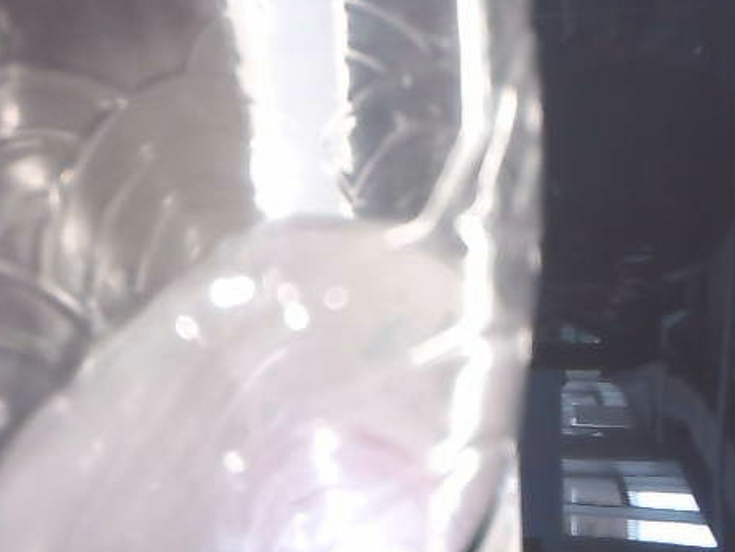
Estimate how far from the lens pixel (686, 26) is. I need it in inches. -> 17.2 in, roughly.
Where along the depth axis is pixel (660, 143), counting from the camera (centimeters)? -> Roughly 44.9 cm.
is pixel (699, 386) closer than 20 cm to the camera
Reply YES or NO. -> NO.
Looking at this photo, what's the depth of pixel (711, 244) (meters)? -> The depth is 0.448 m.
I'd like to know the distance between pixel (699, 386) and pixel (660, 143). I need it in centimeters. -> Close to 15.4 cm.
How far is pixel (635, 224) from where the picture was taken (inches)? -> The depth is 18.0 in.
